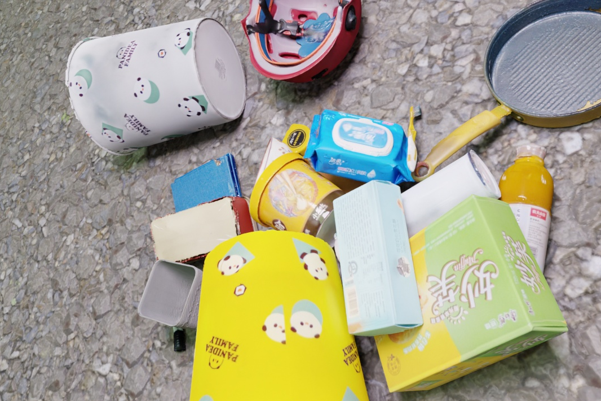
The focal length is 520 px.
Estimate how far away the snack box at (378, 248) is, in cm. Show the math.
Endpoints: (362, 185), (387, 333)
True size ≈ 18.0 cm
Size in the image = sqrt((387 - 362)^2 + (333 - 185)^2) = 150 px
Distance = focal length * true size / size in the image = 520 * 18.0 / 150 = 62.4 cm
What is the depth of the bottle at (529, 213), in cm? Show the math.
Endpoints: (541, 146), (541, 270)
True size ≈ 15.2 cm
Size in the image = 270 - 146 = 124 px
Distance = focal length * true size / size in the image = 520 * 15.2 / 124 = 63.7 cm
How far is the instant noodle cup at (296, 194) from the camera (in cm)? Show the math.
Endpoints: (249, 199), (335, 225)
True size ≈ 12.8 cm
Size in the image = sqrt((335 - 249)^2 + (225 - 199)^2) = 90 px
Distance = focal length * true size / size in the image = 520 * 12.8 / 90 = 74.0 cm
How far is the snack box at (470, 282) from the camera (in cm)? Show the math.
Endpoints: (374, 340), (540, 269)
True size ≈ 21.0 cm
Size in the image = sqrt((540 - 374)^2 + (340 - 269)^2) = 181 px
Distance = focal length * true size / size in the image = 520 * 21.0 / 181 = 60.3 cm
